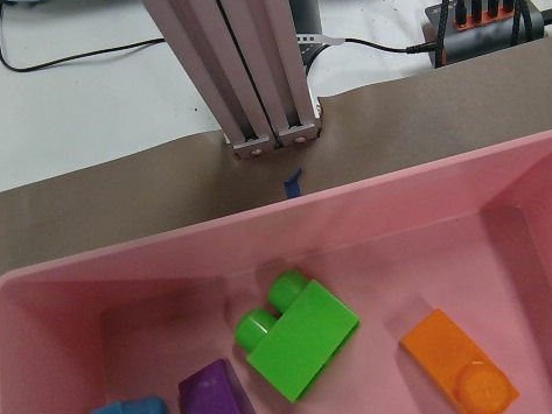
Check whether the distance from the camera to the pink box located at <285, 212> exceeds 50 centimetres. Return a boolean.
false

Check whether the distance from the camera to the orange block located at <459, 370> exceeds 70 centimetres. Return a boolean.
false

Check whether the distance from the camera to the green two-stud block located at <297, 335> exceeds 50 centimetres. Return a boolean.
false

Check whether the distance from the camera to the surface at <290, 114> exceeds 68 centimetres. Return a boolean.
false

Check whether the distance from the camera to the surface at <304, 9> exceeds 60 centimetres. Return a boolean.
false

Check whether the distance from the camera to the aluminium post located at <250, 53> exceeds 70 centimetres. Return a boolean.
false

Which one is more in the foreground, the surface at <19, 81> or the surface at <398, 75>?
the surface at <398, 75>

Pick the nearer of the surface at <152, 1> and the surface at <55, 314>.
the surface at <152, 1>

